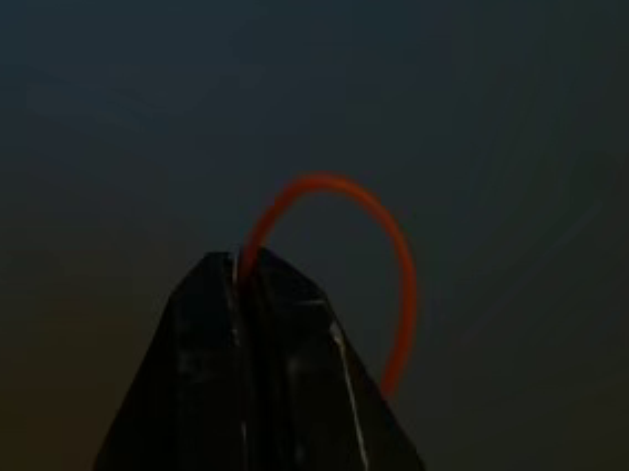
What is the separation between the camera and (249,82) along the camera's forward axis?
0.300 meters

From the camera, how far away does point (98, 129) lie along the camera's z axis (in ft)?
0.985

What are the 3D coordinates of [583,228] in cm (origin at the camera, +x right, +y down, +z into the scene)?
(9.5, -0.3, 33.9)

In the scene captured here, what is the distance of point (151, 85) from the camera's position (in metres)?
0.297

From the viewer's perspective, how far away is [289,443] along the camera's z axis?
7.7cm

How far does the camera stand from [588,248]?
343 millimetres

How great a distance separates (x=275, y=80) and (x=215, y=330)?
221 millimetres

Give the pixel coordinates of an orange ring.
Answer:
(344, 246)

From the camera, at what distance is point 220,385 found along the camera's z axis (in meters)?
0.082

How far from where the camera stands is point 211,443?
0.076m

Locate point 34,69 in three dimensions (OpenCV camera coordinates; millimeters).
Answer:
(-95, -56, 291)

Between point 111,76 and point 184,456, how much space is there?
0.783 feet

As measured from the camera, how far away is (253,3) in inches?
11.47
